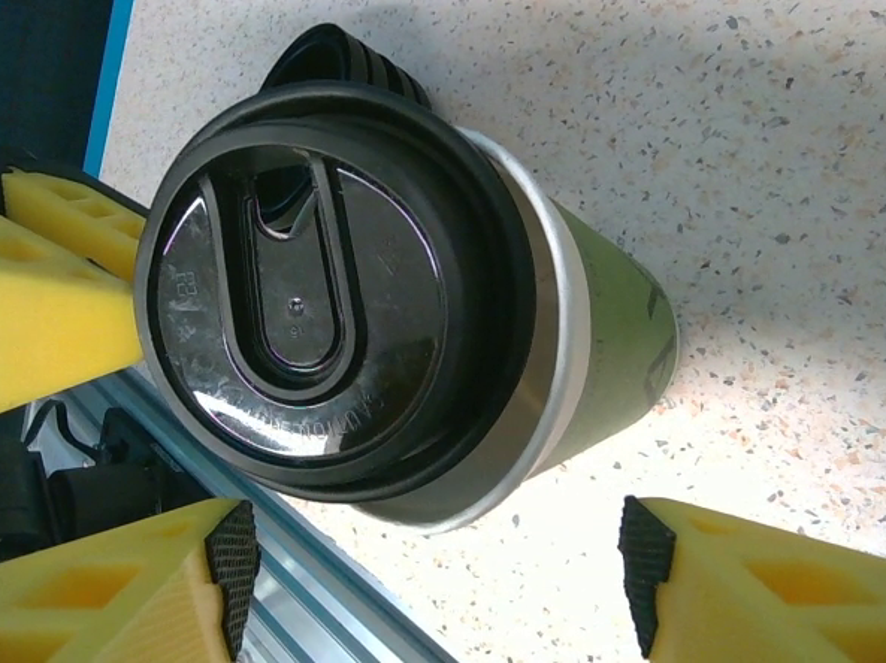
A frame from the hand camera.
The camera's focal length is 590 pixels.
pixel of the black lid ... [305, 305]
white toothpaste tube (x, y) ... Not in frame
